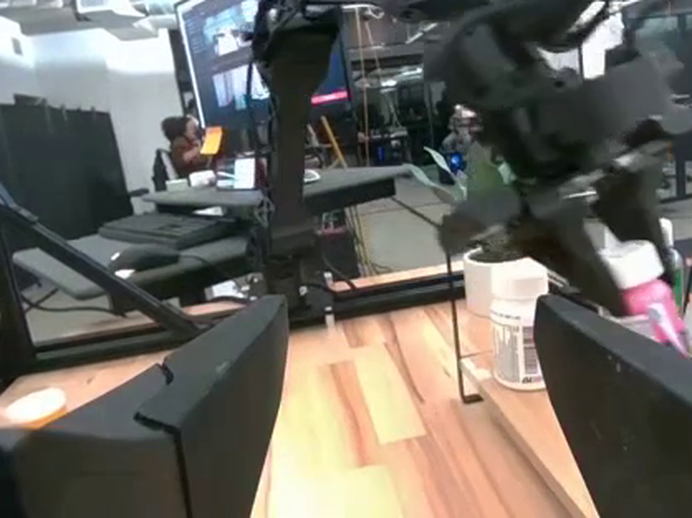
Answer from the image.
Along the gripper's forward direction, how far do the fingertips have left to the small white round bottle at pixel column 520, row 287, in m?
0.269
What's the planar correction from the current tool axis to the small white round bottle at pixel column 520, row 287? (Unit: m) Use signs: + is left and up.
(-0.106, -0.134)
